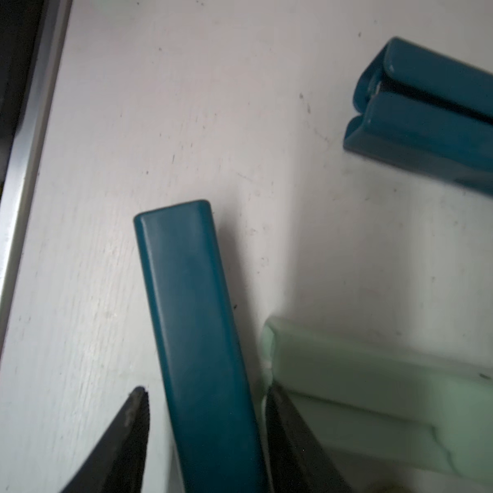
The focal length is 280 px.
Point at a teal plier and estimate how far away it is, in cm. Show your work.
Pixel: (190, 299)
Endpoints: (159, 361), (239, 345)
Size in the image = √((239 − 159)² + (361 − 345)²) = 82 px
Actual size ≈ 2.5 cm
Distance from the camera = focal length × actual size / size in the image = 280 × 2.5 / 82 = 8.5 cm
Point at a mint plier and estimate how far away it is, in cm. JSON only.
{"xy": [411, 406], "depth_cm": 9.0}
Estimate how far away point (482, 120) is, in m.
0.11
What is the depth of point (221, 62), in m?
0.13
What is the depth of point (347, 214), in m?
0.12
